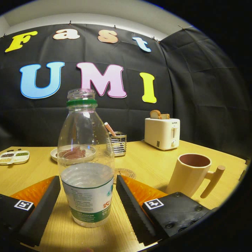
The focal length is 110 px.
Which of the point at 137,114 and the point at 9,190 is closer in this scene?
the point at 9,190

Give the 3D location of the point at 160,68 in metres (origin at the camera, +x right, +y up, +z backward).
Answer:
(0.417, 0.669, -1.031)

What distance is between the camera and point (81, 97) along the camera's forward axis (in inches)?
4.35

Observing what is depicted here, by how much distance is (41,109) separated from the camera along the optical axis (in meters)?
0.529

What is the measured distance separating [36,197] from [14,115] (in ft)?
2.301

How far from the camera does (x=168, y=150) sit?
55.1 cm

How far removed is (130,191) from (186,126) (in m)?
1.126

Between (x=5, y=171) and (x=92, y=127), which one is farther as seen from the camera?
(x=5, y=171)

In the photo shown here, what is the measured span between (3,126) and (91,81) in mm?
683

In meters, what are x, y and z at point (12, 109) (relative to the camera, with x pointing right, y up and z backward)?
(-0.663, 0.133, -0.426)

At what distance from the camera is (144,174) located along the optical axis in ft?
1.032

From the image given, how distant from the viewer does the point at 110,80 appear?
2.431 feet

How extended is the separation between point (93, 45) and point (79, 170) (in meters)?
0.987

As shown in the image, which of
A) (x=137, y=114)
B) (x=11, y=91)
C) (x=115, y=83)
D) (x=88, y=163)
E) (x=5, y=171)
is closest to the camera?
(x=88, y=163)

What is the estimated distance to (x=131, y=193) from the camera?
10.1cm

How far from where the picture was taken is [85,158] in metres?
0.103

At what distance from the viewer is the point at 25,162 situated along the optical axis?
0.939 ft

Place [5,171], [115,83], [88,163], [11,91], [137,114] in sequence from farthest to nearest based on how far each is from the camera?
[137,114] > [115,83] > [11,91] > [5,171] > [88,163]

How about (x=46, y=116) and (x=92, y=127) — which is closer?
(x=92, y=127)

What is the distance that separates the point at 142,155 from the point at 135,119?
1.384 ft

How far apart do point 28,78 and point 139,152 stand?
820mm

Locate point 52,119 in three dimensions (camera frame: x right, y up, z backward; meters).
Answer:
(-0.422, 0.051, -0.565)

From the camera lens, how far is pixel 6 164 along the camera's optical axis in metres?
0.221
